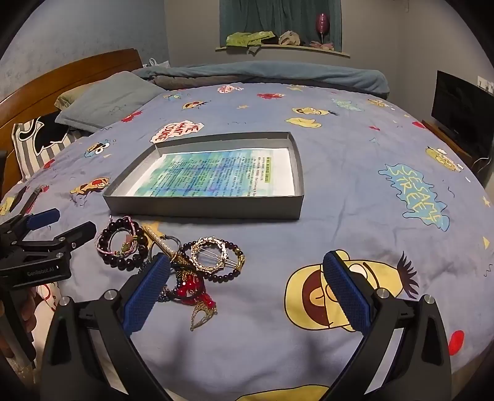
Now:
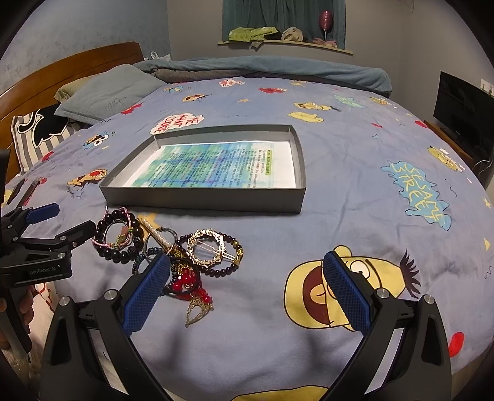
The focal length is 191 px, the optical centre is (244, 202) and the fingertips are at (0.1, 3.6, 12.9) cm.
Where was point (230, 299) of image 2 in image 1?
[232, 304]
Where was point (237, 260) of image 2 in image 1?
[239, 266]
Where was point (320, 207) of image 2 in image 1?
[319, 213]
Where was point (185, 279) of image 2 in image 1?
[189, 285]
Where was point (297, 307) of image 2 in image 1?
[297, 310]
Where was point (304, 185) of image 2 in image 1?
[302, 192]
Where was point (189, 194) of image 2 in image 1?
[191, 202]
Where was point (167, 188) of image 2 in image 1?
[170, 196]
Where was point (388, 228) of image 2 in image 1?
[385, 232]
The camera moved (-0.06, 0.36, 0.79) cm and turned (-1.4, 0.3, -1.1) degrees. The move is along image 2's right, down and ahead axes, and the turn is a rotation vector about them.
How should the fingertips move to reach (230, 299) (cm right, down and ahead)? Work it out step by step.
Same point in image 1: (232, 304)
Lens distortion: too large to triangulate
Depth ≈ 15.9 cm
Right of the camera ≈ -1.3 cm
Down from the camera ≈ 9.0 cm
Offset = (right, down, depth) - fingertips = (-1.3, 9.0, 15.9) - (0.1, 3.6, 12.9) = (-1.4, 5.4, 3.0) cm
Is that point where the fingertips would close? no
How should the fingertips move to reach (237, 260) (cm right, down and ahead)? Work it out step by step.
Same point in image 1: (239, 266)
Lens distortion: small
With the camera's turn undone = (239, 266) rotated by (1.4, -0.3, 1.1) degrees = (237, 261)
Shift in y = 261 - 260 = 1 px, too small to triangulate
Depth ≈ 17.7 cm
Right of the camera ≈ -0.6 cm
Down from the camera ≈ 5.6 cm
Offset = (right, down, depth) - fingertips = (-0.6, 5.6, 17.7) - (0.1, 3.6, 12.9) = (-0.7, 2.0, 4.8) cm
Is that point where the fingertips would close? no
